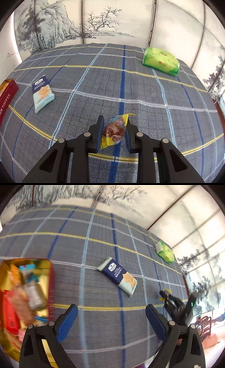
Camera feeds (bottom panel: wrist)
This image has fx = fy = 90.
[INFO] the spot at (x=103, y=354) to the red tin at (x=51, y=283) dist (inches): 8.0
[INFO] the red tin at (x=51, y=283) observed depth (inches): 5.6
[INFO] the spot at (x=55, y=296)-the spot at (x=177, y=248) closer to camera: spot at (x=55, y=296)
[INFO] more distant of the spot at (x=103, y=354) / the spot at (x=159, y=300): spot at (x=159, y=300)
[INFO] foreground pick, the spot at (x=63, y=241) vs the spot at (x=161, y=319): spot at (x=161, y=319)
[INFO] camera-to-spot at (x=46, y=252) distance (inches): 7.2
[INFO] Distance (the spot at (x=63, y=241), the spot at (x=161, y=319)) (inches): 11.8
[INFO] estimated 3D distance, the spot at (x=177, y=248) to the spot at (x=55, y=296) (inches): 47.8
